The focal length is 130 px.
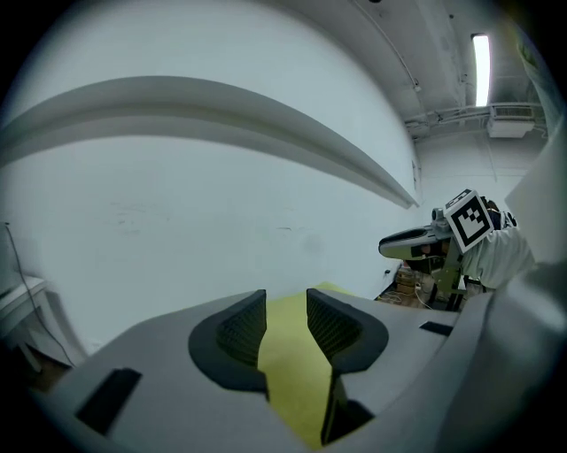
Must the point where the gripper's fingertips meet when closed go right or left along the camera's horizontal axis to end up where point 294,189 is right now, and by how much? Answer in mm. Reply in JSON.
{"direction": "right", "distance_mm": 43}

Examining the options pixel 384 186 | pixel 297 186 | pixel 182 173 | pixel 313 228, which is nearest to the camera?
pixel 182 173

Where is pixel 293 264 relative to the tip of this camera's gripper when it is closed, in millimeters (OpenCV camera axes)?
(41, 147, 569)

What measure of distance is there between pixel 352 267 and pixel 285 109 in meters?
1.118

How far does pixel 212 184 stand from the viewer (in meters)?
0.462

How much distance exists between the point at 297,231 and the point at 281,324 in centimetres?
43.5

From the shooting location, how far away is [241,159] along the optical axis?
0.509 metres

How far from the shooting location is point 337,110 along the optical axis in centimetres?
55.8

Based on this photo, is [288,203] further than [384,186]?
No

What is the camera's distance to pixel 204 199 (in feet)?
1.485

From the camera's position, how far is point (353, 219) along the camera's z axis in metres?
0.937

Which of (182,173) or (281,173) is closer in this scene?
(182,173)

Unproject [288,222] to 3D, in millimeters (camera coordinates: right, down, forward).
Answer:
(20, -16, 648)

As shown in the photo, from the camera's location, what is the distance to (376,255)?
4.068 ft

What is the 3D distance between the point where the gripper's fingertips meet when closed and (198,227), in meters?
0.474

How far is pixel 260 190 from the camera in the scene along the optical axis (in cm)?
56.3

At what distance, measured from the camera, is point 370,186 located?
1.075 metres

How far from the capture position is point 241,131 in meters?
0.493

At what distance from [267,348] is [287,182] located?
63.0 cm

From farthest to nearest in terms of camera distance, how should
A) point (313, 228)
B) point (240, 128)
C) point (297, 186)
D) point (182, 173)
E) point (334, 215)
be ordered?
point (334, 215) > point (313, 228) > point (297, 186) > point (240, 128) > point (182, 173)

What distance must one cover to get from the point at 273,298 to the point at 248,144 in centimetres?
74.1

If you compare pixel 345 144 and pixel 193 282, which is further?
pixel 345 144

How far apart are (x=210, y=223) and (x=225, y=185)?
159 mm

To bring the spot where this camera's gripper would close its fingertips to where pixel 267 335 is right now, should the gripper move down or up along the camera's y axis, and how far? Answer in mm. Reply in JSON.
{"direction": "down", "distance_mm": 232}

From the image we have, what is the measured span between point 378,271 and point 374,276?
12.0cm

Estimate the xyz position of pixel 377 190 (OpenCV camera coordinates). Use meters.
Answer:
(0.936, -0.353, 1.158)

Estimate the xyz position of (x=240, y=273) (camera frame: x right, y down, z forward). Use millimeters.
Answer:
(-189, 208, 542)
